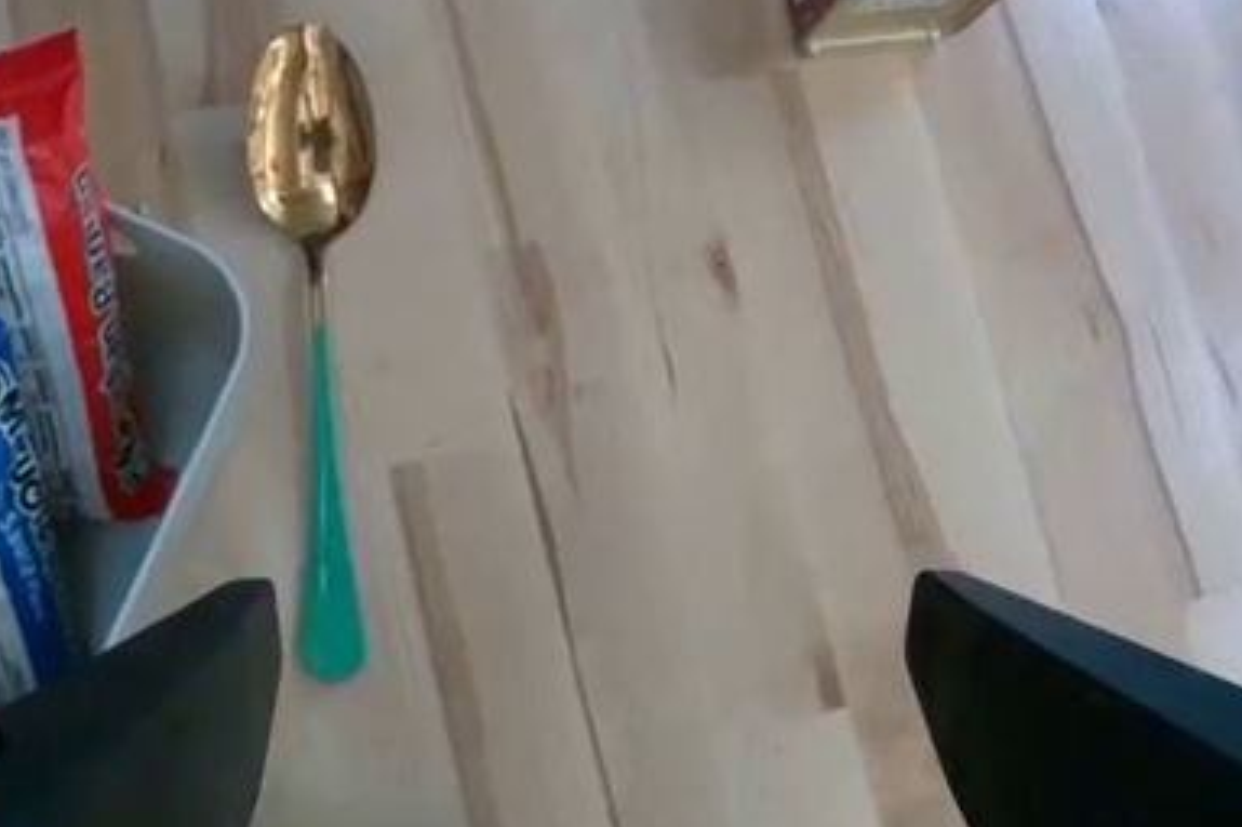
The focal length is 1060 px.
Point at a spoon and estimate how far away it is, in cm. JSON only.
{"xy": [312, 118], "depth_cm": 32.4}
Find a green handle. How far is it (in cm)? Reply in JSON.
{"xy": [335, 634], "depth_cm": 32.8}
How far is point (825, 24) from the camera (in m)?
0.37
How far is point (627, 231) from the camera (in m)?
0.36
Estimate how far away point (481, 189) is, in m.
0.36
